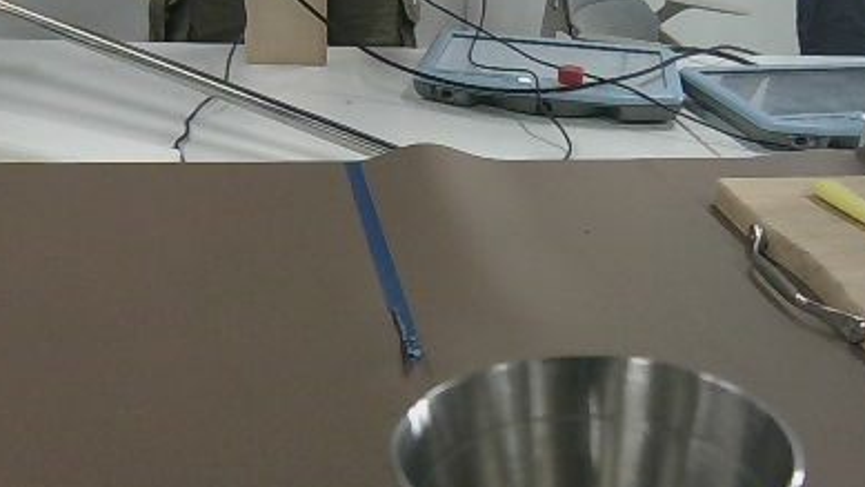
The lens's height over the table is 23.6 centimetres.
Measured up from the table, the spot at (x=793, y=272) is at 0.0 centimetres.
